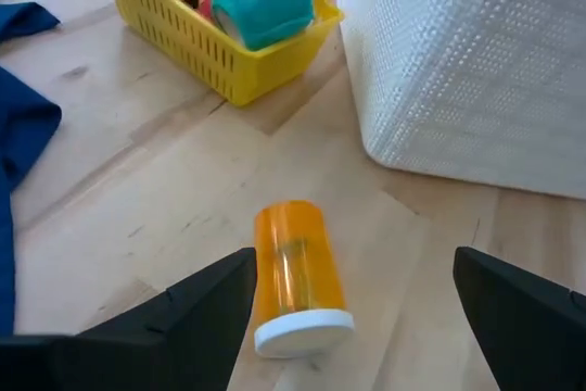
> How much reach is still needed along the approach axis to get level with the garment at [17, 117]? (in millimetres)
96mm
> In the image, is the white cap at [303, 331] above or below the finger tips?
below
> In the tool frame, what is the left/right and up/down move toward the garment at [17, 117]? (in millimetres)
left by 179mm / up by 32mm
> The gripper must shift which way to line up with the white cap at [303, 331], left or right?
left
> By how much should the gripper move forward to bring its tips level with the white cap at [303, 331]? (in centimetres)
2.0cm
